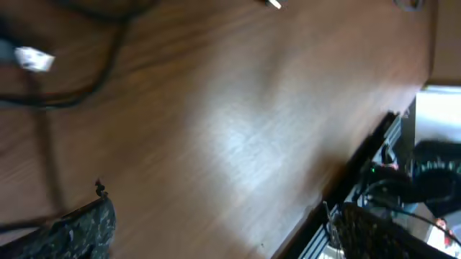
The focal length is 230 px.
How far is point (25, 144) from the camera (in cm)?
14.2
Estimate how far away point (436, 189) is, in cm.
35.5
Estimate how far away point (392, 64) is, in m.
0.50
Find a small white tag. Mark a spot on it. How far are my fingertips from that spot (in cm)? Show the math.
Where the fingertips would meet: pixel (228, 212), depth ~ 9.5 cm
Small white tag: pixel (36, 60), depth ~ 13.8 cm
Forward = object depth - fingertip depth = 13.8 - 9.5 = 4.3 cm
Right of the fingertips ~ -11.5 cm
Down from the fingertips ~ -7.5 cm
Total distance = sqrt(forward**2 + right**2 + down**2) = sqrt(4.3**2 + (-11.5)**2 + (-7.5)**2) = 14.4 cm
